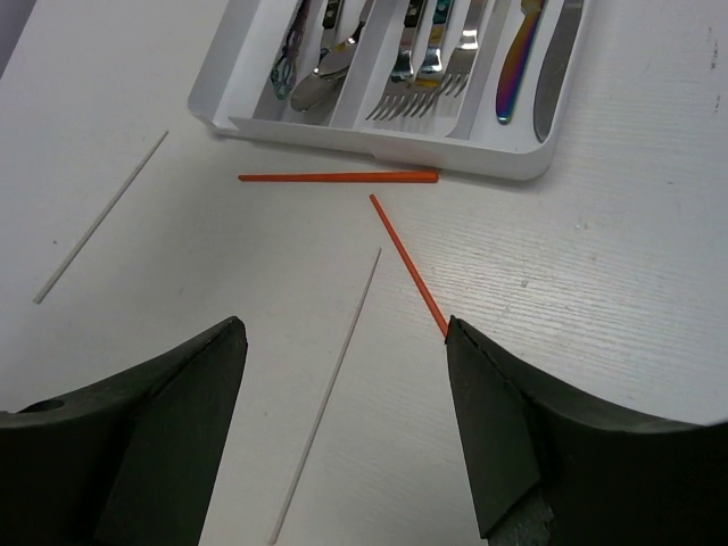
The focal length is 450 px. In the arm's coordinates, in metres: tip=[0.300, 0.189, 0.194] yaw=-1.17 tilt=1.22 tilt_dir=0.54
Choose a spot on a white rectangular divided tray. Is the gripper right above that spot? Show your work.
White rectangular divided tray: pixel (375, 146)
Going straight down, the gripper lands at: (446, 376)
Offset right in the image ≈ -0.040 m
Offset up in the image ≈ 0.174 m
Image right, in the arm's axes = (cos(yaw), sin(yaw)) = (cos(-1.17), sin(-1.17)) = (0.390, -0.921)
Image up, in the arm's axes = (-sin(yaw), cos(yaw)) = (0.921, 0.390)
Move = offset right · image right + offset up · image up = -0.040 · (0.390, -0.921) + 0.174 · (0.921, 0.390) = (0.145, 0.105) m
New position = tip + move = (0.300, 0.189) + (0.145, 0.105) = (0.445, 0.294) m
Distance to move = √(0.145² + 0.105²) = 0.179 m
Lined up (within 0.02 m)? 0.179 ≥ 0.02, so no
